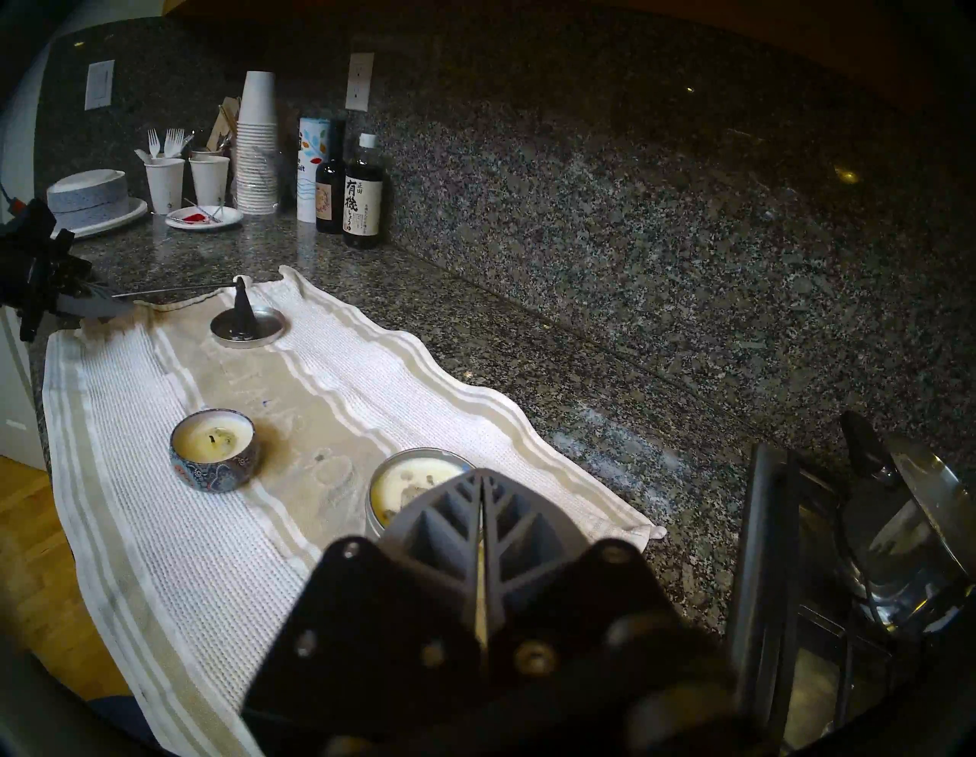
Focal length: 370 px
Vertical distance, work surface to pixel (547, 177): 0.208 m
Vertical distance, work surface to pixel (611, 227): 0.173 m
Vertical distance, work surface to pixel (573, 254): 0.118 m
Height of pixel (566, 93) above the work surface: 0.325 m
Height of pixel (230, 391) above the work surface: 0.000 m
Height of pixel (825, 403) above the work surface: 0.085 m
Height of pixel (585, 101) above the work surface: 0.320 m
